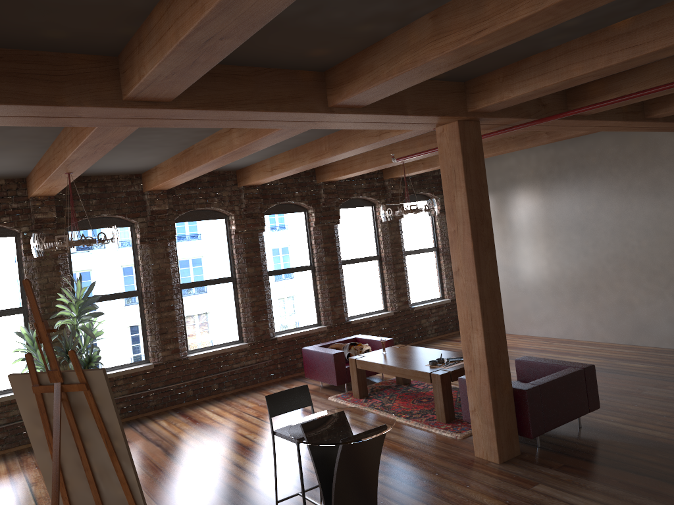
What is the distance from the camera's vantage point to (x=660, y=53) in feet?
12.6

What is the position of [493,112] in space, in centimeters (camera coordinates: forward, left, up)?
(531, -143, 103)

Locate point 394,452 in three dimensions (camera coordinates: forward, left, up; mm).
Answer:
(5739, -567, -2232)

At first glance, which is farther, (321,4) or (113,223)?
(113,223)

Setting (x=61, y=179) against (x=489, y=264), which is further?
(x=61, y=179)

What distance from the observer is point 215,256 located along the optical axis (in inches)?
358

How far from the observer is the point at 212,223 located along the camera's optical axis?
9116 mm

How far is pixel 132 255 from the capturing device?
840cm

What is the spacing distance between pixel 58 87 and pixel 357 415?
2.81 meters

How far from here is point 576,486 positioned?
4578 millimetres

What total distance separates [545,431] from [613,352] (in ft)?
12.9

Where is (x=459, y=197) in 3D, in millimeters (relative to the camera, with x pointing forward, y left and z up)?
(5273, -1110, 253)

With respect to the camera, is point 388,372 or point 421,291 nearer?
point 388,372

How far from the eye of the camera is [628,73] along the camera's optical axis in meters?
5.38

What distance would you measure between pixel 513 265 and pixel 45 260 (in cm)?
768

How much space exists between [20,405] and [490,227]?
3.93m

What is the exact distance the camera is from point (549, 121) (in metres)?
5.94

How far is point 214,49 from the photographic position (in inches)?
109

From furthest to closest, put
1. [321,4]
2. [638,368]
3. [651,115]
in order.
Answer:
1. [638,368]
2. [651,115]
3. [321,4]

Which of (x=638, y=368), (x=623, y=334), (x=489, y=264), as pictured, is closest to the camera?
(x=489, y=264)

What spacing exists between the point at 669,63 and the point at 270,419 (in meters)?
4.54

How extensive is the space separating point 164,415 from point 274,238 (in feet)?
10.5

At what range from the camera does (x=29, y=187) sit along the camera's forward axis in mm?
7273
